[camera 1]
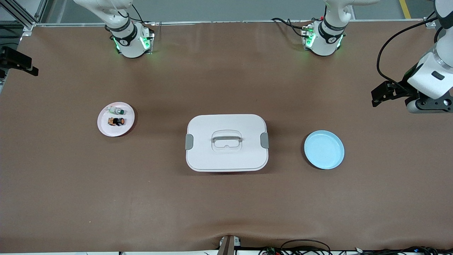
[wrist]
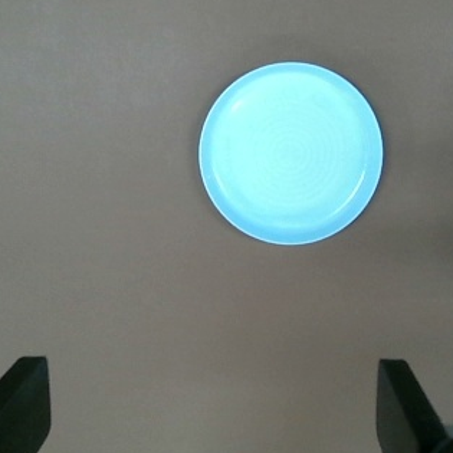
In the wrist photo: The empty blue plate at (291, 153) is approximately 187 millimetres in width.
